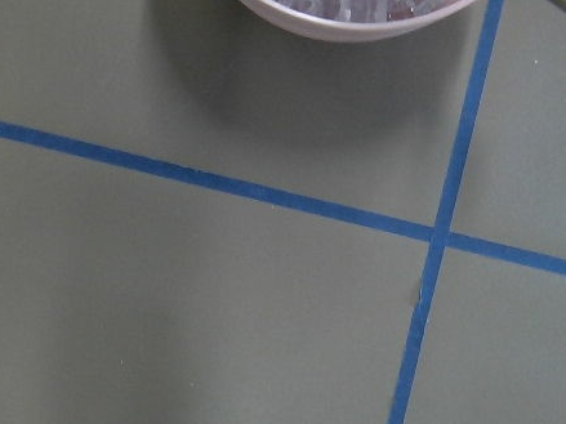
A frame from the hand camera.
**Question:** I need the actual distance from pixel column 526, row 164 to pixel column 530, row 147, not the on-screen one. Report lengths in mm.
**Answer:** 11

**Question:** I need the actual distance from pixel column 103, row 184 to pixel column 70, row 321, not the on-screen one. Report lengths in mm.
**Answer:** 89

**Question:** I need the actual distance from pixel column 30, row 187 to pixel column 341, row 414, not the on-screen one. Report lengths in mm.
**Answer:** 245

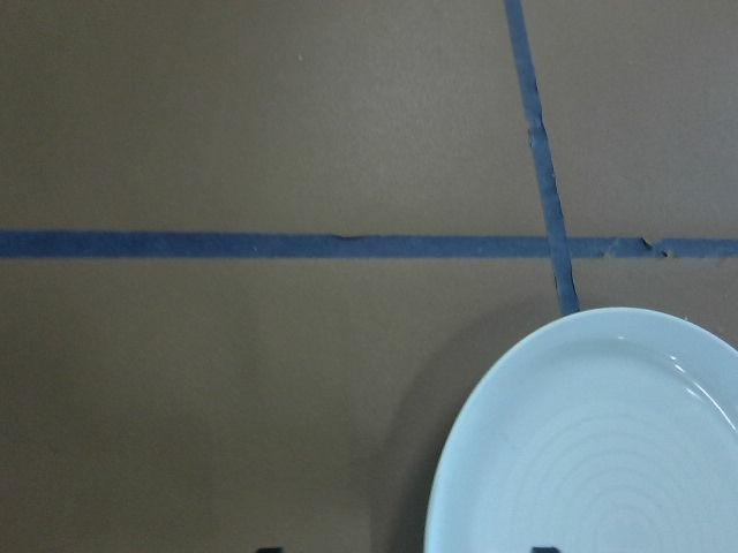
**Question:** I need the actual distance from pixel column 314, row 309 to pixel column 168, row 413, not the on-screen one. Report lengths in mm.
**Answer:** 61

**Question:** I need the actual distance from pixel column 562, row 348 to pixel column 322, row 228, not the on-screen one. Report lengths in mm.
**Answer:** 106

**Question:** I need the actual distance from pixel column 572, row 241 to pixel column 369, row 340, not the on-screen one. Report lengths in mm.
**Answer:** 106

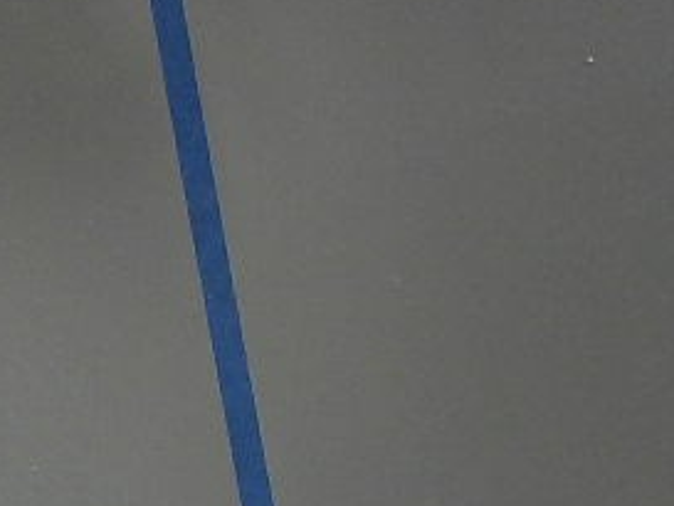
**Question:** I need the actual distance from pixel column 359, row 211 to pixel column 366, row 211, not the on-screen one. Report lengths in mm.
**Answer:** 2

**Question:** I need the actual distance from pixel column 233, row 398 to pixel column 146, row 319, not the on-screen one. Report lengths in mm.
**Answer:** 37

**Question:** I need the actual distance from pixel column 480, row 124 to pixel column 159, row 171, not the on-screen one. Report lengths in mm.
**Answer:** 101

